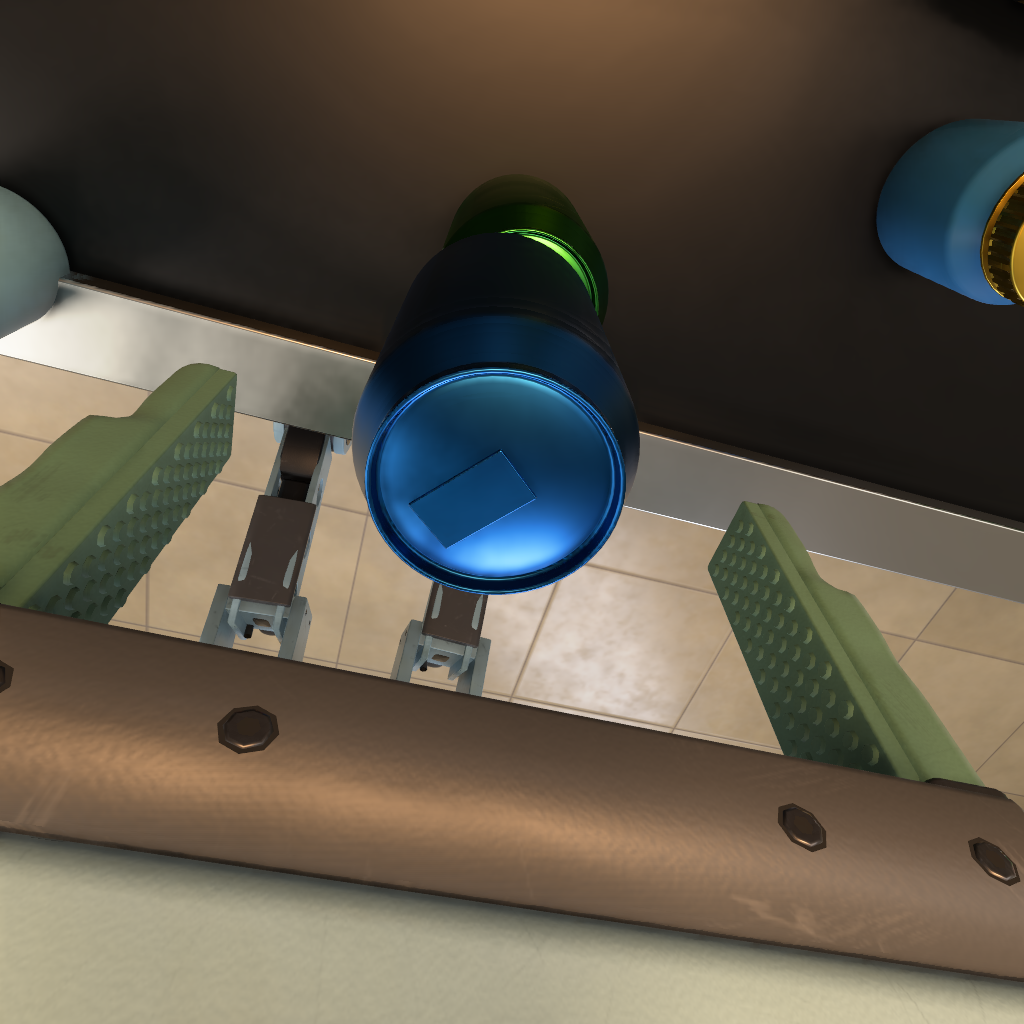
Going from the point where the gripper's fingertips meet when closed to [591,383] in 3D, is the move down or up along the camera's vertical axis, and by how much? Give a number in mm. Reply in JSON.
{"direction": "up", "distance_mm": 19}

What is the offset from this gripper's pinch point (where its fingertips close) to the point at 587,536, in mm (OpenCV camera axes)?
(21, 13, 3)

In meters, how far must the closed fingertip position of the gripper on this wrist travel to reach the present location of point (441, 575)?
0.025

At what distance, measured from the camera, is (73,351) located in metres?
0.358

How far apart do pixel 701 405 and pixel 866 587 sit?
56.20 inches

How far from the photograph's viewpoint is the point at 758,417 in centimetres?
39.8

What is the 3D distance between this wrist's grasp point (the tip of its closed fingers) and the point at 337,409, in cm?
24.6

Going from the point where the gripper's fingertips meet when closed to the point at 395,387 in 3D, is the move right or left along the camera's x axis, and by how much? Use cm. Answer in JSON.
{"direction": "left", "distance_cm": 1.9}

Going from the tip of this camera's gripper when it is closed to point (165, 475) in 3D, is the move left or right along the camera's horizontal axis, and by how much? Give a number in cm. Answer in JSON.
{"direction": "left", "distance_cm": 5.1}

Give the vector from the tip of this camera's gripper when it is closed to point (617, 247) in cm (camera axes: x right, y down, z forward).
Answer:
(5.7, -12.5, 19.5)

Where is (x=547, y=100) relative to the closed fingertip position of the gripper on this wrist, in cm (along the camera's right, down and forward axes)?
(2.0, -17.9, 16.2)

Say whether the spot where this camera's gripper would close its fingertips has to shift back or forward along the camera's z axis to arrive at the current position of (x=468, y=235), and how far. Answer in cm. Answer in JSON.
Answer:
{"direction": "forward", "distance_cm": 8.8}

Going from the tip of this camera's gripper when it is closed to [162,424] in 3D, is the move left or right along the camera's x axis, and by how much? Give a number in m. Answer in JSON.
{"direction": "left", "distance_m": 0.054}

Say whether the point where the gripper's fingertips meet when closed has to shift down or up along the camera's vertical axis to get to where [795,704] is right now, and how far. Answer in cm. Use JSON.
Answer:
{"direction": "down", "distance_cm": 4.0}

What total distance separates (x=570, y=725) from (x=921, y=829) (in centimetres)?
3.6

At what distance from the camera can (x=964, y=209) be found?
0.903ft

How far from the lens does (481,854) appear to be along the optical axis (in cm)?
5.3

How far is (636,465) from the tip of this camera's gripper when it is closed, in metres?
0.033

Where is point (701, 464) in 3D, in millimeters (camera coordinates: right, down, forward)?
(108, -27, 396)

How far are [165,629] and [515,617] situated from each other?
83.5 centimetres
